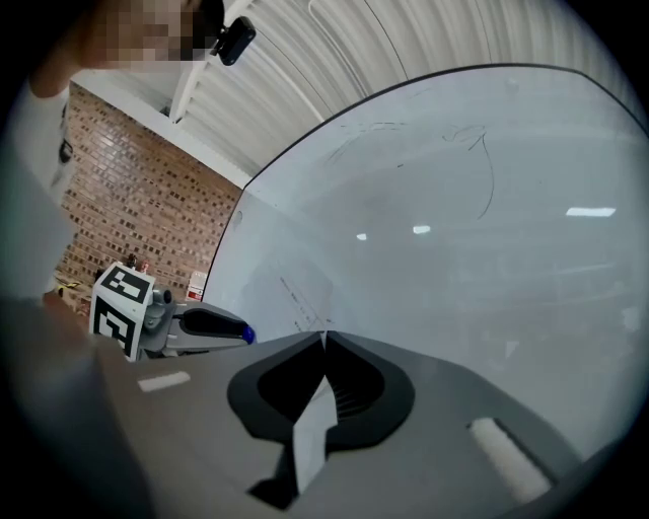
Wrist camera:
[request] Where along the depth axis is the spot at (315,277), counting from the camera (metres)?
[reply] Maybe 0.150 m.
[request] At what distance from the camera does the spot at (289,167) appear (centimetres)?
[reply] Roughly 30.5 cm from the viewpoint.
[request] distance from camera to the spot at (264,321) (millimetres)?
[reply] It's 181 mm away.
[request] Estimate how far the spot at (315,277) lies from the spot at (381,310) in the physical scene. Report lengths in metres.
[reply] Straight line: 0.072 m.
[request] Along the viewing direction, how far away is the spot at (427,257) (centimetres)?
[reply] It's about 9.2 cm away.
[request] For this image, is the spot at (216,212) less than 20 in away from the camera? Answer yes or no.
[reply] No.
